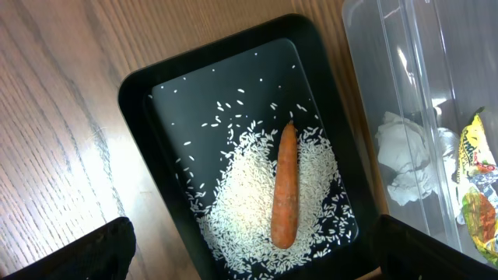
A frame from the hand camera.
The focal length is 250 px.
Direction check: does moving the black tray bin located at [141, 93] to the green-yellow wrapper mean going left or right in the image? right
Estimate the width of the orange carrot: is it below 40 millimetres? True or false? True.
For the black tray bin located at [141, 93] to reach the green-yellow wrapper, which vertical direction in the image does it need to move? down
Which way, left or right, should the orange carrot be dragged across the image to reach the black tray bin located at [141, 93]? left
Ignoring left and right, is the orange carrot up or down from the black tray bin located at [141, 93] in the picture? down
